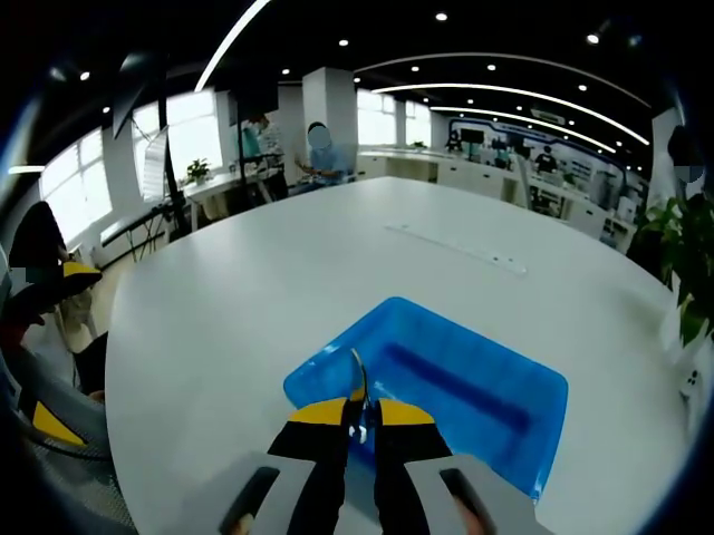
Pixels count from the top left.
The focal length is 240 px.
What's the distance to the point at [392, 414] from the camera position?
8.4 centimetres

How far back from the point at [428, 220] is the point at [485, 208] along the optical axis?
10.8 centimetres

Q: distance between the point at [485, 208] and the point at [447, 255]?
39.6 centimetres

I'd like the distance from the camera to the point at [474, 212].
59.4 centimetres

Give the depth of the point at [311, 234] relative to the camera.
45.6 centimetres

